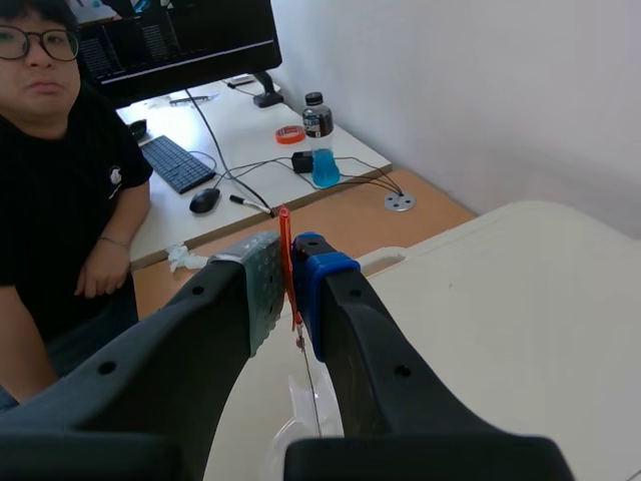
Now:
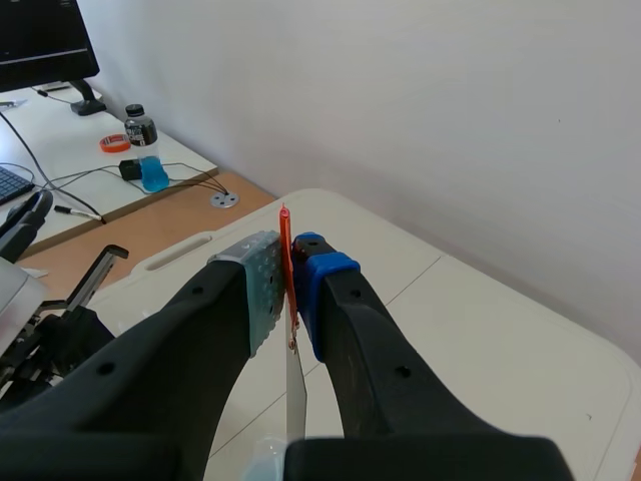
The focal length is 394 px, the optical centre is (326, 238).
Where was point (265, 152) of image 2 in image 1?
[455, 149]
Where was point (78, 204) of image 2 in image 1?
[251, 195]
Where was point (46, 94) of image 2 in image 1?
[234, 87]
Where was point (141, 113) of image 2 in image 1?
[320, 102]
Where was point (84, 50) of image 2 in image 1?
[270, 42]
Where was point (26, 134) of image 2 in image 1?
[214, 125]
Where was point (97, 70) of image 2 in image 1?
[280, 61]
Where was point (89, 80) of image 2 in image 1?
[271, 73]
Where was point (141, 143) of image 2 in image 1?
[317, 134]
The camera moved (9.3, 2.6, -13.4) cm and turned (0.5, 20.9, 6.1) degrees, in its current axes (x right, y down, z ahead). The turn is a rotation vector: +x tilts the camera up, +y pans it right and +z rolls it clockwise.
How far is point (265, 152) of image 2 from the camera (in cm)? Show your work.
Same point in image 1: (455, 149)
Lens distortion: small
Without the rotation = (455, 149) rotated by (-0.5, -20.9, -6.1) degrees = (298, 151)
Shift in x = 298 − 265 = 33 px
Pixels from centre = 298 − 326 = -28 px
Depth = (focal length × move right − pixels from centre × move ahead) ÷ shift = (394 × 9.3 − (-28) × (-13.4)) ÷ 33 = (3664.2 − 375.2) ÷ 33 = 3289 ÷ 33 = 99.7 cm
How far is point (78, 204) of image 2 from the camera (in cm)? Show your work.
Same point in image 1: (251, 195)
Lens distortion: small
Without the rotation = (251, 195) rotated by (-0.5, -20.9, -6.1) degrees = (78, 210)
Shift in y = 210 − 204 = 6 px, too small to triangulate
Estimated depth ≈ 99.1 cm
